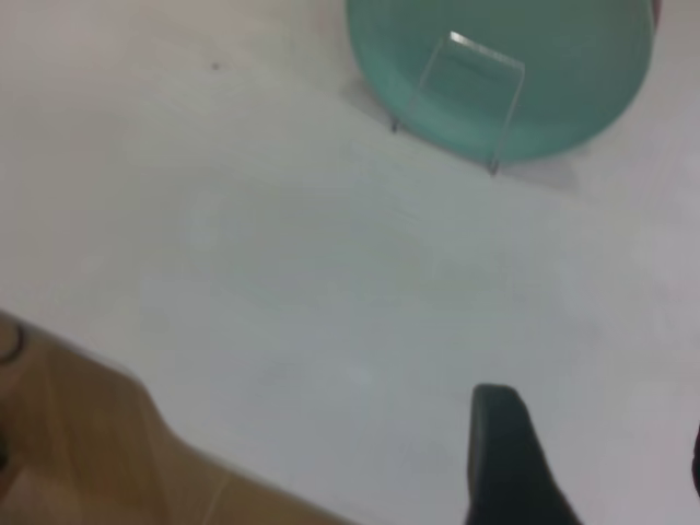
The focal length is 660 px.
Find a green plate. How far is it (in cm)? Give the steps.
Pixel: (584, 49)
Opposite edges: (369, 80), (642, 80)
Span in the image = 642 - 369 = 273 px
Actual span ≈ 19.4 cm
Distance from the camera = focal length · actual span / span in the image = 660 · 19.4 / 273 = 46.9 cm
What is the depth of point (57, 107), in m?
0.50
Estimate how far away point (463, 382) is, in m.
0.44
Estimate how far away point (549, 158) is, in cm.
53.3
